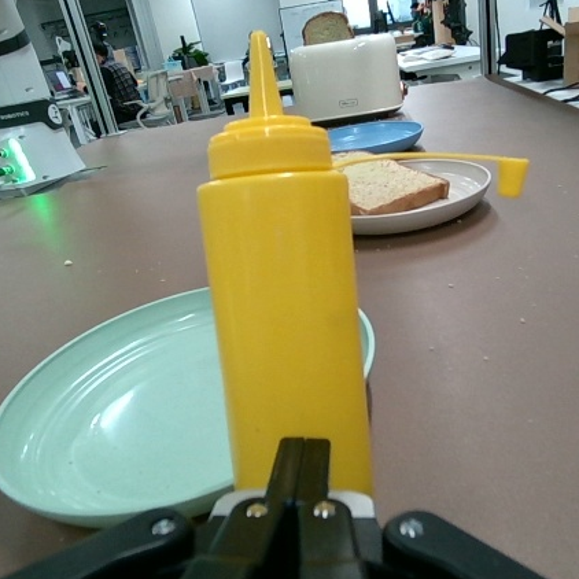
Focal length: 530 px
Prompt: Would the plate located at column 111, row 432 be cut away before the middle if you cropped the photo bit by bit from its right side?
A) yes
B) no
Response: B

Prompt: After spinning the image a full circle, would the plate located at column 111, row 432 lie right or left of centre?
A) left
B) right
Response: A

